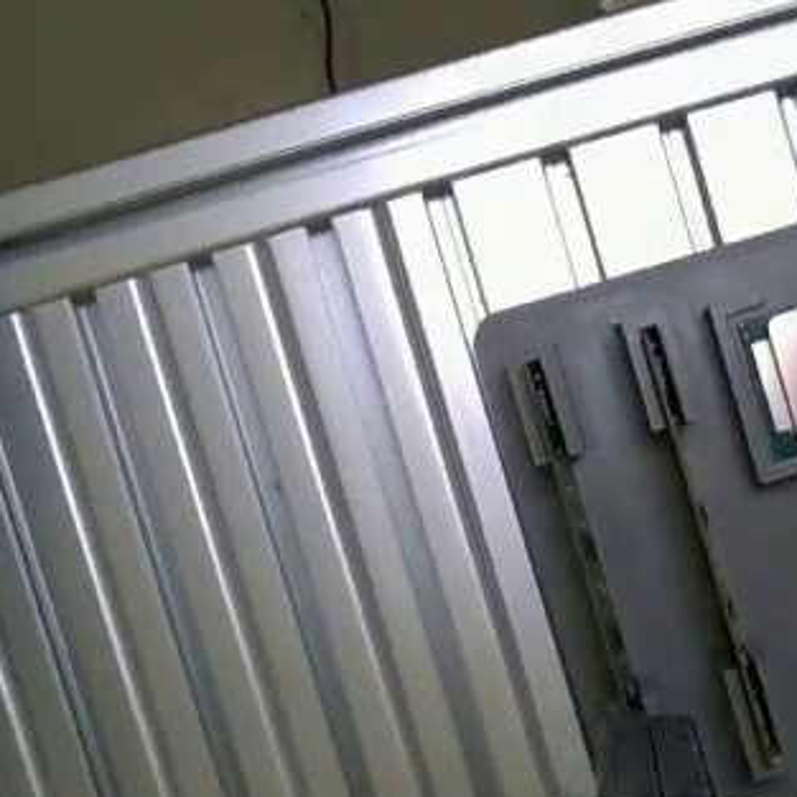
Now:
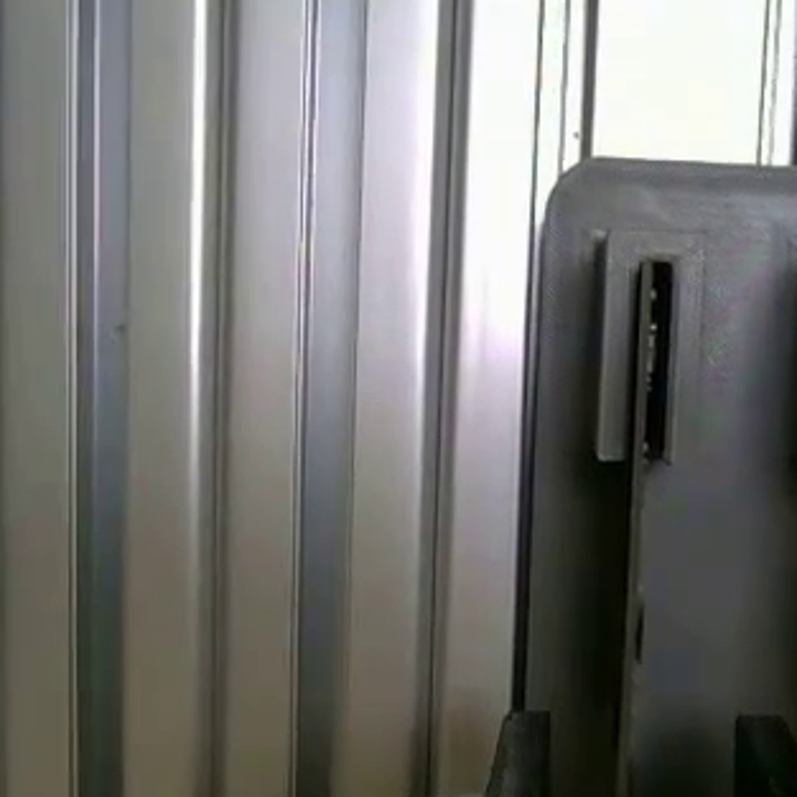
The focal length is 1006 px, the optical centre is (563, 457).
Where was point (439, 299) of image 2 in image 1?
[435, 412]
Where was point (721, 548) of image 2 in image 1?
[624, 492]
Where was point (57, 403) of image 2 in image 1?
[257, 533]
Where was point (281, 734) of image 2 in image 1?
[428, 671]
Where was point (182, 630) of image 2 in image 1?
[358, 631]
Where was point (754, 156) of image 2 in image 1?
[574, 283]
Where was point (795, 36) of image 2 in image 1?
[574, 213]
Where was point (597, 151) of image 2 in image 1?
[491, 310]
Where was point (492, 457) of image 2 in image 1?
[490, 485]
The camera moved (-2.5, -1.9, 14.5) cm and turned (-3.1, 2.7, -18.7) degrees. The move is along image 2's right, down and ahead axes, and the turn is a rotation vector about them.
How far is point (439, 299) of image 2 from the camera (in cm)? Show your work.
In image 1: (435, 412)
Lens distortion: small
With the camera's turn undone = (435, 412) rotated by (3.1, -2.7, 18.7) degrees = (417, 311)
Disparity in x = 417 − 439 = -22 px
Pixels from centre = 417 − 563 = -146 px
Depth = (focal length × move right − pixels from centre × move ahead) / disparity = (1006 × (-2.5) − (-146) × 14.5) / (-22) = (-2515 − (-2117)) / (-22) = -398 / (-22) = 18.1 cm
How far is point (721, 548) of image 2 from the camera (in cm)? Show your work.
In image 1: (624, 492)
Lens distortion: small
With the camera's turn undone = (624, 492) rotated by (3.1, -2.7, 18.7) degrees = (572, 448)
Disparity in x = 572 − 721 = -149 px
Pixels from centre = 572 − 563 = 9 px
Depth = (focal length × move right − pixels from centre × move ahead) / disparity = (1006 × (-2.5) − 9 × 14.5) / (-149) = (-2515 − 130.5) / (-149) = -2645.5 / (-149) = 17.8 cm
